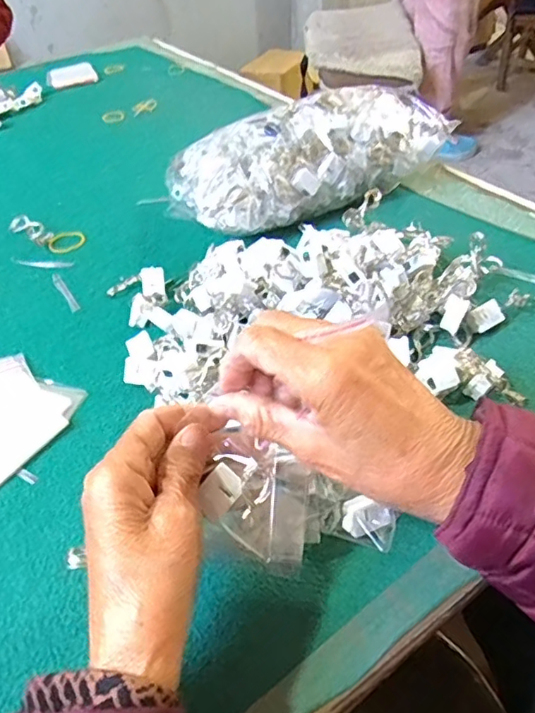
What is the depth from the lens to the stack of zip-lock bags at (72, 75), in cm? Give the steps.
Edge pixels: (47, 82), (96, 72)
True span across the line of sight ≈ 9.0 cm
Apparent span = √((96 − 47)² + (82 − 72)²) = 50 px
Focal length ≈ 560 px
Depth = focal length × true span ÷ apparent span = 560 × 9.0 ÷ 50 = 100.8 cm
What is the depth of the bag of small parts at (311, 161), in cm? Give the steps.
Edge pixels: (172, 215), (456, 120)
True span across the line of sight ≈ 31.8 cm
Apparent span = √((456 − 172)² + (215 − 120)²) = 299 px
Depth = focal length × true span ÷ apparent span = 560 × 31.8 ÷ 299 = 59.6 cm
